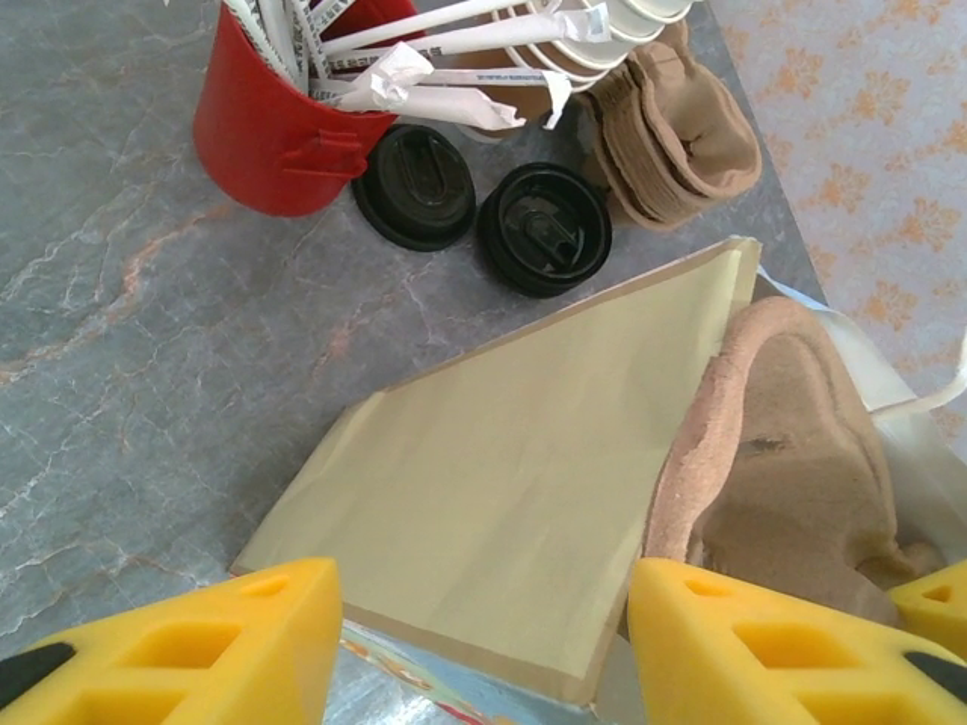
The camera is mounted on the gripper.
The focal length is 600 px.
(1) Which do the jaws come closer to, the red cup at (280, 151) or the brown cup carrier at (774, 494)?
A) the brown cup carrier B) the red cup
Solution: A) the brown cup carrier
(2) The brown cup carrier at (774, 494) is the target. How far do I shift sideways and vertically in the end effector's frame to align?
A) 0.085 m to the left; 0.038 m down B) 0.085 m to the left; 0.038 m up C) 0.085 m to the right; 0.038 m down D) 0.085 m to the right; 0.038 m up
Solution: C) 0.085 m to the right; 0.038 m down
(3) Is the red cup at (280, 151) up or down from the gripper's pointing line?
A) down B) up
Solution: B) up
